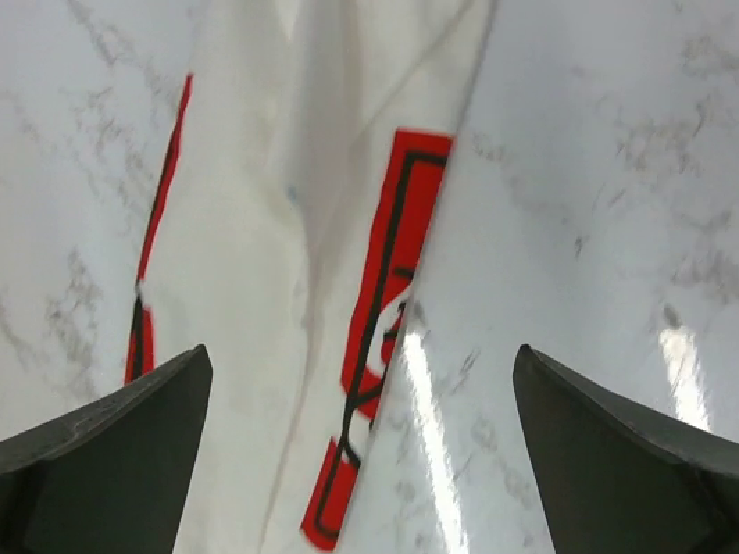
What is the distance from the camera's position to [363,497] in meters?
0.329

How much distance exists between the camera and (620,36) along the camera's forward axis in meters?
0.265

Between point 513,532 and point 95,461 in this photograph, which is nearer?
point 95,461

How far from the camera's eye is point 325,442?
33.8 cm

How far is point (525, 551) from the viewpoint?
0.292 m

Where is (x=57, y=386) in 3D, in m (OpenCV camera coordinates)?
(-0.252, 0.088, 0.432)

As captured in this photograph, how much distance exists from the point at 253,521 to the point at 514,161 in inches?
11.17

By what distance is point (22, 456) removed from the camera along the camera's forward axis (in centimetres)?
7.8

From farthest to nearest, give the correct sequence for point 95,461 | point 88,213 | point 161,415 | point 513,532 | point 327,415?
point 88,213, point 327,415, point 513,532, point 161,415, point 95,461

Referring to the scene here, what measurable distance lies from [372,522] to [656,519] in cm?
27.9

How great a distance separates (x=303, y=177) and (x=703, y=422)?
253 mm

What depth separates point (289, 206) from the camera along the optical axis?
34.0 cm

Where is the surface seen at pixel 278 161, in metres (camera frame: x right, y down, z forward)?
(-0.057, -0.072, 0.342)

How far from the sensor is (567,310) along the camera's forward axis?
27.9 cm

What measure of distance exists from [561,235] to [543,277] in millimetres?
23

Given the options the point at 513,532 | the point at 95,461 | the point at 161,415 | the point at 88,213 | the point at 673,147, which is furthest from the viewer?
the point at 88,213

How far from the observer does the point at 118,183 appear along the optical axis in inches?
15.59

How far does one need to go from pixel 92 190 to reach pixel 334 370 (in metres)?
0.235

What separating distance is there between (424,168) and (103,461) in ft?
0.809

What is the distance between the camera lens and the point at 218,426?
37.0 cm

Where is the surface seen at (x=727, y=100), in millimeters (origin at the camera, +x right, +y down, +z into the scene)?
(164, -81, 249)

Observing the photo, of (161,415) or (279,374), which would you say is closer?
(161,415)

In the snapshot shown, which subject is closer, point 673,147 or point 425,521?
point 673,147
